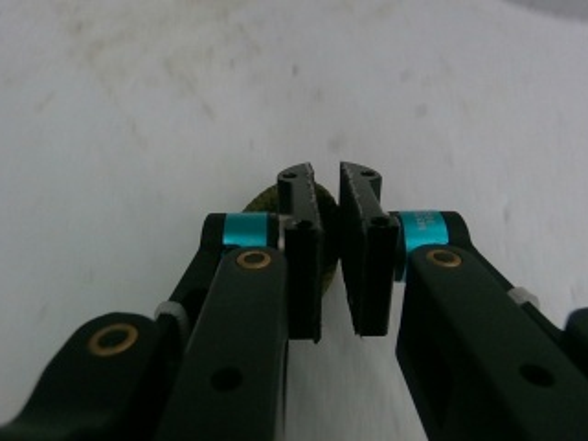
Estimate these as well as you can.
- What's the camera depth reading for the spot at pixel (24, 215)?
- ~5 inches
- Give me the depth of the spot at pixel (535, 206).
- ~5 inches
- The spot at pixel (101, 226) is how far from the camera?
- ~5 inches
